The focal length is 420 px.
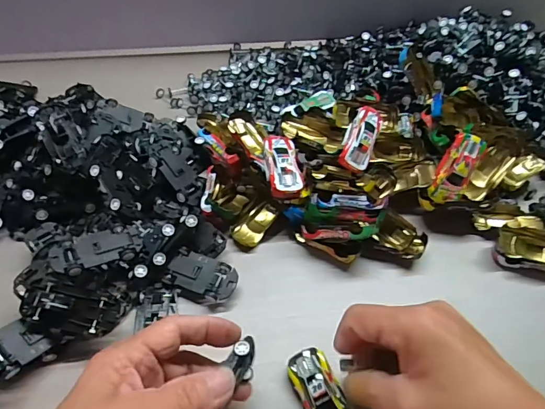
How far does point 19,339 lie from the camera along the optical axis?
277 mm

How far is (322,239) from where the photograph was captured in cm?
34.5

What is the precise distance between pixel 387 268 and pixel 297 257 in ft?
0.254

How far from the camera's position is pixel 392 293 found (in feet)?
1.137

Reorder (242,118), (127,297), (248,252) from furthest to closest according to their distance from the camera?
(242,118) > (248,252) > (127,297)

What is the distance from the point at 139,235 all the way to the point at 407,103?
29.0 centimetres

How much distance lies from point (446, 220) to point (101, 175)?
310 millimetres

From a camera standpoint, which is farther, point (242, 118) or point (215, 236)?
point (242, 118)

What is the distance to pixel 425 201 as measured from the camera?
370mm

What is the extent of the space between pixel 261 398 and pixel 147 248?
0.461 feet

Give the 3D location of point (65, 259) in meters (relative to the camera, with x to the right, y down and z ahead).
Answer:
(-0.151, 0.040, 0.304)

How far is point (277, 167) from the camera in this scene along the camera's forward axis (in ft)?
1.153

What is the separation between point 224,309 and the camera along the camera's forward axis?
325 millimetres

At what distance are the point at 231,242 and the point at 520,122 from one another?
332mm

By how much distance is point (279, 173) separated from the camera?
350 millimetres

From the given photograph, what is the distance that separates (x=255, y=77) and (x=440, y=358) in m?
0.371

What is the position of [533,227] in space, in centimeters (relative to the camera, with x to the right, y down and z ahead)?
(23.5, 2.1, 37.5)

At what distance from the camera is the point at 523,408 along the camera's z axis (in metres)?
0.194

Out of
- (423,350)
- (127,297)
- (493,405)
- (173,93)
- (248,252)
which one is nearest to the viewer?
(493,405)

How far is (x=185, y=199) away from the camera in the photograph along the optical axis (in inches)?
14.46

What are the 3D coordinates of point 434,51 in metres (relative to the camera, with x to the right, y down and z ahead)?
(0.176, -0.166, 0.454)

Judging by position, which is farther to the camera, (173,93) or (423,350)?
(173,93)

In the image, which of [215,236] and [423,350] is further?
[215,236]
